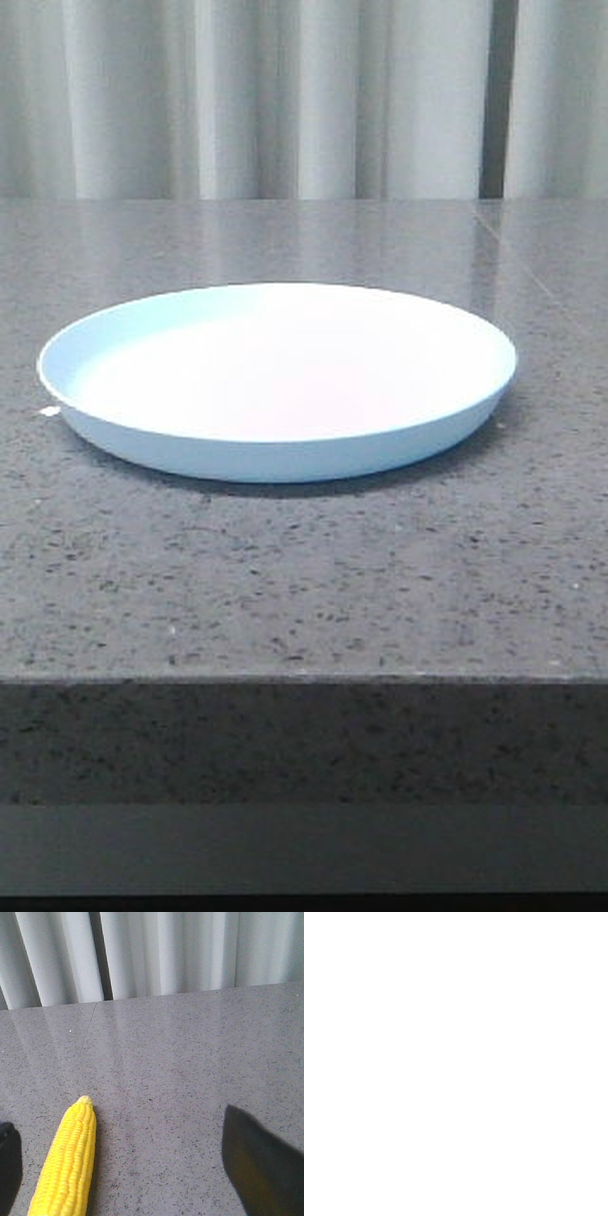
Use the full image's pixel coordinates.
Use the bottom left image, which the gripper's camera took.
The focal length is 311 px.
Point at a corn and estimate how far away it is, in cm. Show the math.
Location: (67, 1160)
Edges: (47, 1154), (93, 1162)
Size in pixels = √((93 - 47)² + (1162 - 1154)²) = 47 px
True size ≈ 4.8 cm
Depth = focal length × true size / size in pixels = 311 × 4.8 / 47 = 31.8 cm
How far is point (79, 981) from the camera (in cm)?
73.0
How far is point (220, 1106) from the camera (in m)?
0.399
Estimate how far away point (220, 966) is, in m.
0.683
